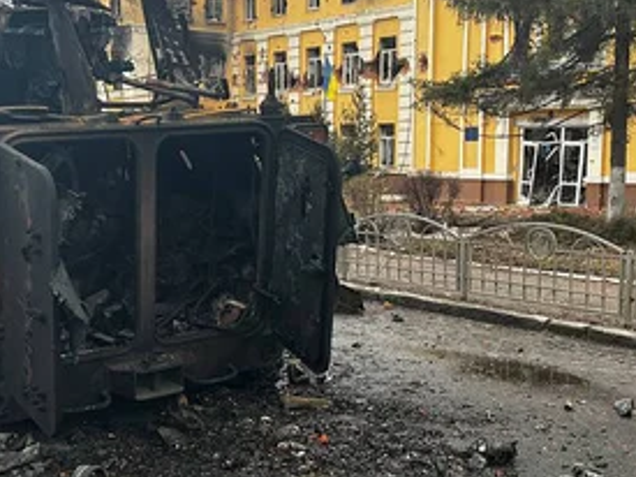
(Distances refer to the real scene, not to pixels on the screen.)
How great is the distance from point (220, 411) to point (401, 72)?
32720mm

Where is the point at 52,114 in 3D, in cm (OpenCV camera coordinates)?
(-175, -81, 675)

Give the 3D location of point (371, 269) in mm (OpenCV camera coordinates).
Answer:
(729, 430, 13802)

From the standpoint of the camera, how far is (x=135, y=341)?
6.63 m

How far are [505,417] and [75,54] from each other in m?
4.23

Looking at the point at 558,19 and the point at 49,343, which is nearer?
the point at 49,343

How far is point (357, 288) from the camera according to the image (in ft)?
44.8

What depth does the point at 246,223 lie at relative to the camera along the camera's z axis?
775 cm

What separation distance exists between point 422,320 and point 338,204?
15.6 feet

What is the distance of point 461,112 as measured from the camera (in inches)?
909

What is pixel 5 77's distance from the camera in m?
8.43

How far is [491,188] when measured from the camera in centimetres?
3131

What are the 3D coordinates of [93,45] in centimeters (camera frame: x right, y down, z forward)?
(-185, -159, 846)

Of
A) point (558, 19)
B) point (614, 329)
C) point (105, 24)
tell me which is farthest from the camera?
point (558, 19)

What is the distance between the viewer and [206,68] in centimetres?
907

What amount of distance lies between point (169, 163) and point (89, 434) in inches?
89.0

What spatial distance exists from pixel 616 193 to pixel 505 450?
1682cm

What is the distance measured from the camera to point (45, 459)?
6.03 metres

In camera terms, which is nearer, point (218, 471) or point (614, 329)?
point (218, 471)

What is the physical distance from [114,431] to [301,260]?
1.79 m

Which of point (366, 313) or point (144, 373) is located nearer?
point (144, 373)

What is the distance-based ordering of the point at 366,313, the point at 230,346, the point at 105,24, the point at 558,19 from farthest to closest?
the point at 558,19
the point at 366,313
the point at 105,24
the point at 230,346

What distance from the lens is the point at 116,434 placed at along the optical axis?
6555 millimetres
